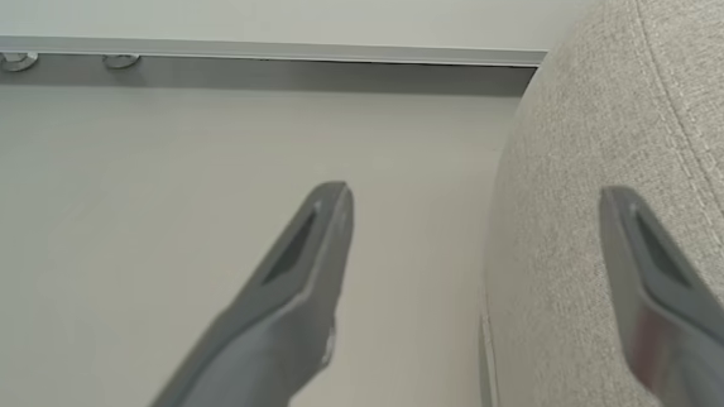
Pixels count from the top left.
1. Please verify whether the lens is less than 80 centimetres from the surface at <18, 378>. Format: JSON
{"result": true}
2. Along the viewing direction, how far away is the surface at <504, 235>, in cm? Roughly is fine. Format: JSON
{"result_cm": 31}
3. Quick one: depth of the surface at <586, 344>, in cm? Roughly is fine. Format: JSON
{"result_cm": 20}
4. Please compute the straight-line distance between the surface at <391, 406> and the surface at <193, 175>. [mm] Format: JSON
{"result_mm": 293}
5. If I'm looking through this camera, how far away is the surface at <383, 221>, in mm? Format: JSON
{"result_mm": 573}
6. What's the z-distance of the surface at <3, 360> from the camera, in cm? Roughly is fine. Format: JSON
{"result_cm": 51}
